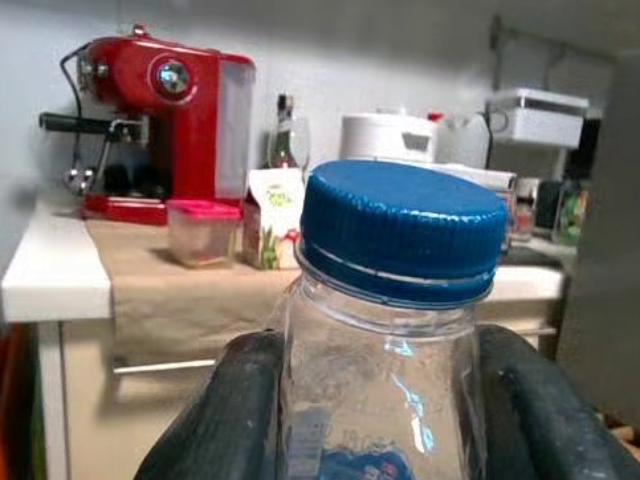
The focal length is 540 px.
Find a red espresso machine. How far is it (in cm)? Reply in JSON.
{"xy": [160, 126], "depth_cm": 83.9}
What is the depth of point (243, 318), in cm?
57.0
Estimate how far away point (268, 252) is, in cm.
60.9
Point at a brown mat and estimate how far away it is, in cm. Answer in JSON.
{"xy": [166, 297], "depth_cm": 53.1}
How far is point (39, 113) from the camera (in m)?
0.889
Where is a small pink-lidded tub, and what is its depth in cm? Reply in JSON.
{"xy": [203, 232], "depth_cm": 57.9}
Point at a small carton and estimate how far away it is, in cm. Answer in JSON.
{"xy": [274, 218], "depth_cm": 61.7}
